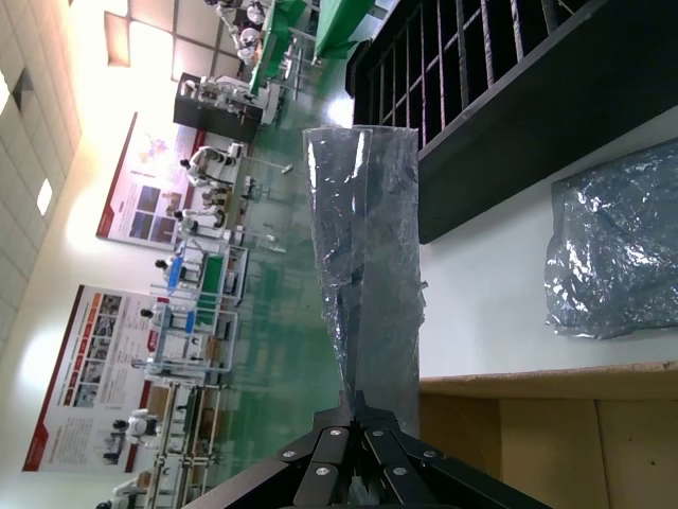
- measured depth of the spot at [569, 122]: 363 millimeters
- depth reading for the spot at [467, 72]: 438 millimeters
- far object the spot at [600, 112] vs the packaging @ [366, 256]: the spot at [600, 112]
